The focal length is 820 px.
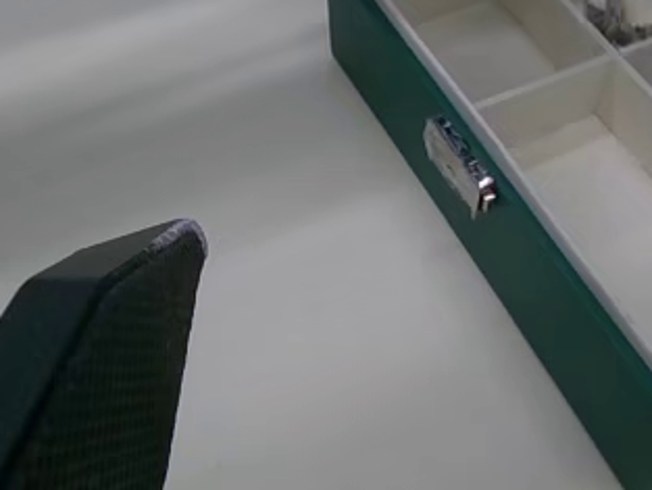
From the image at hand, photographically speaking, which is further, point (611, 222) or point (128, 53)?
point (128, 53)

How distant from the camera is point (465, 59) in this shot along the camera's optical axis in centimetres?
34.5

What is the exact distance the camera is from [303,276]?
301 mm

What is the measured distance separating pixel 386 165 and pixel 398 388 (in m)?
0.093

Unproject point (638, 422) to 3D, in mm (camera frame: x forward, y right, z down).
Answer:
(224, 88, 50)

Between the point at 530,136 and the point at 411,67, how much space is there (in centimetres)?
6.6

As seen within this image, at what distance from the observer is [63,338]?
0.071 meters

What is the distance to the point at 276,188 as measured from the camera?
323 millimetres

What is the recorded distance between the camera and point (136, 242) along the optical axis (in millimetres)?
92

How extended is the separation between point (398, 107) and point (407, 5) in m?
0.063

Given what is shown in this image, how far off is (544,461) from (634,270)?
78 mm

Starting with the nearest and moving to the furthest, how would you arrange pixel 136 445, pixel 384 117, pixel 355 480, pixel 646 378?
pixel 136 445, pixel 646 378, pixel 355 480, pixel 384 117

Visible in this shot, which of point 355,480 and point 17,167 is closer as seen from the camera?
point 355,480

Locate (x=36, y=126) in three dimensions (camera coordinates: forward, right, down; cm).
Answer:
(34.7, -11.8, -4.9)

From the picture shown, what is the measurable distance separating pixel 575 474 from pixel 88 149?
223 millimetres

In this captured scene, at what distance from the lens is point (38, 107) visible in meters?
0.353

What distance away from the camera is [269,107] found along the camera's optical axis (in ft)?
1.131

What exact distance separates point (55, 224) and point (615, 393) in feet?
0.695

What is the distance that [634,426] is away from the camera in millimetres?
228

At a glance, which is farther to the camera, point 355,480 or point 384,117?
point 384,117

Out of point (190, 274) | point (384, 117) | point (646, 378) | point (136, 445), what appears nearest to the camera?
point (136, 445)

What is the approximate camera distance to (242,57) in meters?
0.361

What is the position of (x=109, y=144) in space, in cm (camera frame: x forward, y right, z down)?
(34.0, -8.7, -4.1)
